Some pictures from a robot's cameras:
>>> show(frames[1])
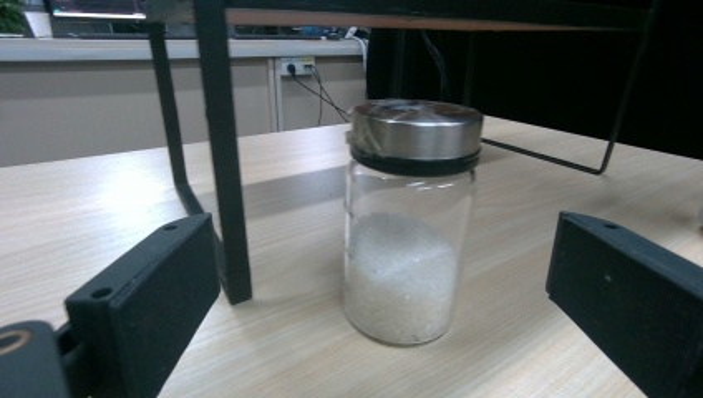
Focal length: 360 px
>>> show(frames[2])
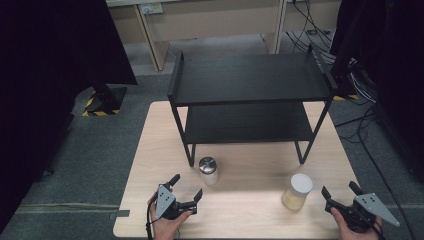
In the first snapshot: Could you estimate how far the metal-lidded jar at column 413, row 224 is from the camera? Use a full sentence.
The depth of the metal-lidded jar at column 413, row 224 is 0.18 m.
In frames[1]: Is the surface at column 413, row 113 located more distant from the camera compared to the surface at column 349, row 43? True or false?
false
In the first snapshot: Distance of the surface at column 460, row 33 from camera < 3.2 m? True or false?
true
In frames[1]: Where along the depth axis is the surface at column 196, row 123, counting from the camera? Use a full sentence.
The camera sees the surface at column 196, row 123 at a depth of 1.49 m.
